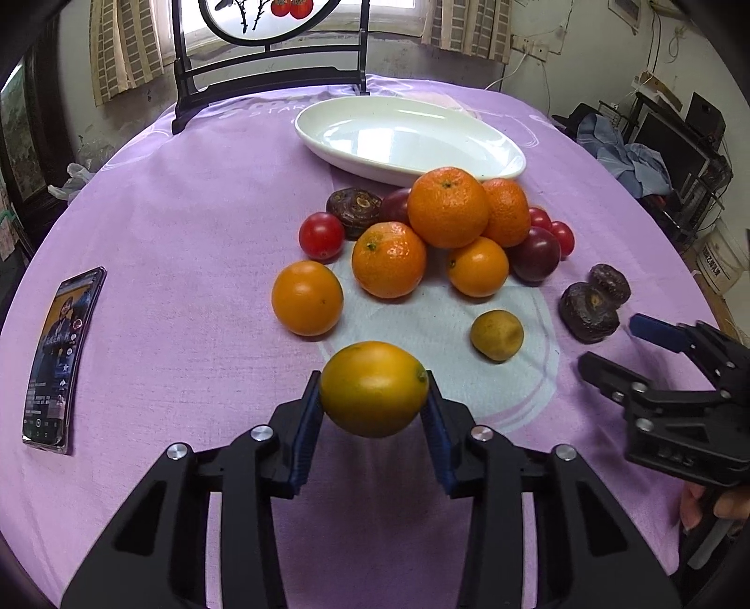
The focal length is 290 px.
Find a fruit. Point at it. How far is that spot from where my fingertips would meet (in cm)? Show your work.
Where the fingertips would meet: pixel (370, 383), depth ≈ 13.1 cm
Fruit: pixel (374, 389), depth ≈ 9.2 cm
Forward = object depth − fingertip depth = 9.2 − 13.1 = -3.9 cm
Right of the fingertips ≈ 0.1 cm
Down from the fingertips ≈ -0.8 cm
Distance = √(forward² + right² + down²) = √((-3.9)² + 0.1² + (-0.8)²) = 4.0 cm
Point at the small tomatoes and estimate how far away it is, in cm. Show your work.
Position in the image: (321, 235)
Edges: (298, 230), (344, 243)
Size in pixels = √((344 − 298)² + (243 − 230)²) = 48 px
Physical size ≈ 3.0 cm
Depth = focal length × physical size / size in pixels = 290 × 3.0 / 48 = 18.1 cm
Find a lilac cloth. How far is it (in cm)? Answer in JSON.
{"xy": [188, 263], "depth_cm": 17.7}
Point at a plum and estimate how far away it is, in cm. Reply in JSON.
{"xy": [536, 260], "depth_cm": 16.6}
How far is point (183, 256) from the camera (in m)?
0.18
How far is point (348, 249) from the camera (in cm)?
19.1
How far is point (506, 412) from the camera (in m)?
0.13
